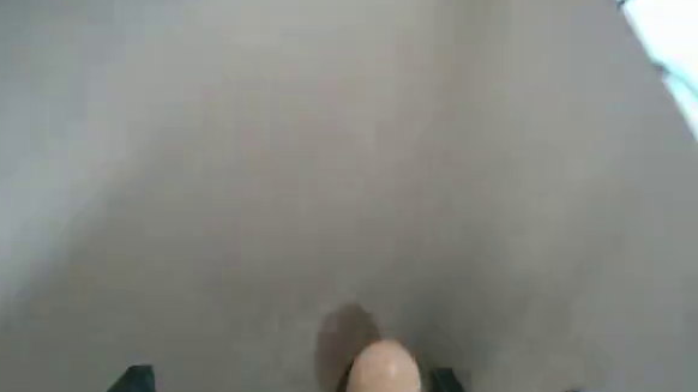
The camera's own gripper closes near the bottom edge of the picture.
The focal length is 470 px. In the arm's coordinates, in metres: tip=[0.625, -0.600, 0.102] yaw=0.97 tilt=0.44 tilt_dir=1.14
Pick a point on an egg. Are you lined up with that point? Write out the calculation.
Egg: pixel (385, 381)
Going straight down, the gripper lands at: (229, 310)
Gap right in the picture ≈ 0.075 m
Gap up in the picture ≈ -0.038 m
Picture right, in the arm's axes = (cos(yaw), sin(yaw)) = (cos(0.97), sin(0.97)) = (0.565, 0.825)
Picture up, in the arm's axes = (-sin(yaw), cos(yaw)) = (-0.825, 0.565)
Move = gap right × picture right + gap up × picture up = 0.075 × (0.565, 0.825) + (-0.038) × (-0.825, 0.565) = (0.074, 0.040) m
New position = tip + move = (0.625, -0.600) + (0.074, 0.040) = (0.699, -0.560) m
Distance to move = √(0.074² + 0.040²) = 0.084 m
Lined up (within 0.02 m)? 0.084 ≥ 0.02, so no
